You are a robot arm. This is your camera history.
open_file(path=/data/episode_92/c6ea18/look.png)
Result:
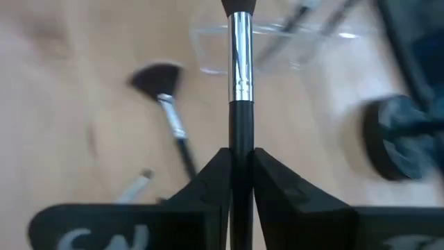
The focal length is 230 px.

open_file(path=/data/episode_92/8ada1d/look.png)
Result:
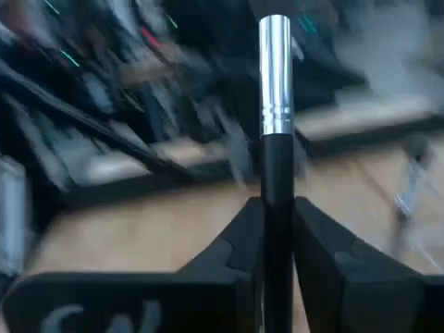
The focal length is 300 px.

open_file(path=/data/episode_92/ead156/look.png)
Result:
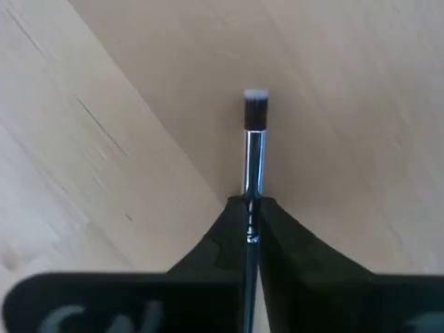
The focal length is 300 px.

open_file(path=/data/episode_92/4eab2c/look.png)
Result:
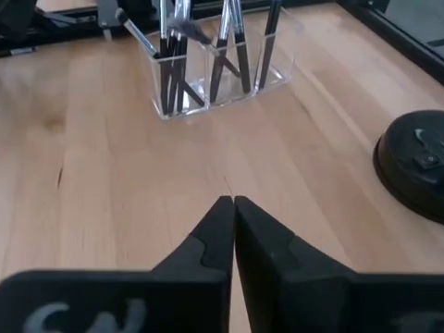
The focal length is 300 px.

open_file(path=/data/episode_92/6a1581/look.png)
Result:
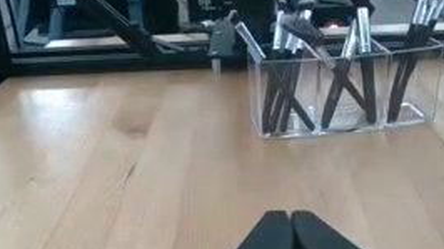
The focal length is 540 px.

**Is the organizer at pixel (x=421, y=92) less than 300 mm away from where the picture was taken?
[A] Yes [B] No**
[B]

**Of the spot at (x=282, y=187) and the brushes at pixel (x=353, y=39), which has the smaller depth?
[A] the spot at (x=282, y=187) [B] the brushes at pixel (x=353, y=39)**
[A]

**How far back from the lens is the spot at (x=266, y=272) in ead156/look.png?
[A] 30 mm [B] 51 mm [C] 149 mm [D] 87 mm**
[D]

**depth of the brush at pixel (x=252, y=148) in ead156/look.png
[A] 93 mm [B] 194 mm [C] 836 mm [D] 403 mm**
[A]

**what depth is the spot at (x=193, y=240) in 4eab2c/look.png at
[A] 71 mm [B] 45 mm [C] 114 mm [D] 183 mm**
[A]

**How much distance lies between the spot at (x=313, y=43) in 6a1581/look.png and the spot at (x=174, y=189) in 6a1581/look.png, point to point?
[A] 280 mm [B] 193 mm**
[B]

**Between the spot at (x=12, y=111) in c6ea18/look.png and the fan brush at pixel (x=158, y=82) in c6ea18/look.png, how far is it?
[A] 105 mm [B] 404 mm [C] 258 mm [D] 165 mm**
[A]

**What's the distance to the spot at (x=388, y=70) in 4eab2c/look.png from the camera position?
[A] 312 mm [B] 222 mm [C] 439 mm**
[C]

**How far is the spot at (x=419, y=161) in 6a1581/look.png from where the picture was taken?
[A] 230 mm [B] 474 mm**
[B]

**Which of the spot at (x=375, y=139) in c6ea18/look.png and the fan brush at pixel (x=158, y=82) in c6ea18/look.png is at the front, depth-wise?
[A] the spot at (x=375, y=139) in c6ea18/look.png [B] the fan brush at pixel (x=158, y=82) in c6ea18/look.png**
[B]

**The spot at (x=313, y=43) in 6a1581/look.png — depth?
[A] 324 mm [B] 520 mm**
[B]

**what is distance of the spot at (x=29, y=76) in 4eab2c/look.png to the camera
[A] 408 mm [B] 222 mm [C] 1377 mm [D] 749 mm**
[A]

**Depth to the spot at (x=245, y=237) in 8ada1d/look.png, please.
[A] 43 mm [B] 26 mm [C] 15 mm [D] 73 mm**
[D]

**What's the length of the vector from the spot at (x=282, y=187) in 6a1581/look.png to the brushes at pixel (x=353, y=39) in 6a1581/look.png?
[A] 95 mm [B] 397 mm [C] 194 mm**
[C]

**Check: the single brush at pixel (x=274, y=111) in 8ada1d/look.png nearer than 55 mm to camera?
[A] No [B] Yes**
[A]

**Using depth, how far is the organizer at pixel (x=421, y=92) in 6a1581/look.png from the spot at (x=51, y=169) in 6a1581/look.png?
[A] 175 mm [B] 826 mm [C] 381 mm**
[C]

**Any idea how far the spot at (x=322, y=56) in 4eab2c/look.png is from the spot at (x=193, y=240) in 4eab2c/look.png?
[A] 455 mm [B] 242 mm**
[A]

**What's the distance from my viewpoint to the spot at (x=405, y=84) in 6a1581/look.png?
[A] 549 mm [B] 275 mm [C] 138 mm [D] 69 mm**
[A]

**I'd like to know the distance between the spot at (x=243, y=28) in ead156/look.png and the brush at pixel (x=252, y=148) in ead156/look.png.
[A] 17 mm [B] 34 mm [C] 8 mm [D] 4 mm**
[B]

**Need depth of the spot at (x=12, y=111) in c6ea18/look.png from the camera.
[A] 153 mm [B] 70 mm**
[A]

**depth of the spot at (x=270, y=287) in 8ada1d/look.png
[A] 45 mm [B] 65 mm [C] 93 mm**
[C]

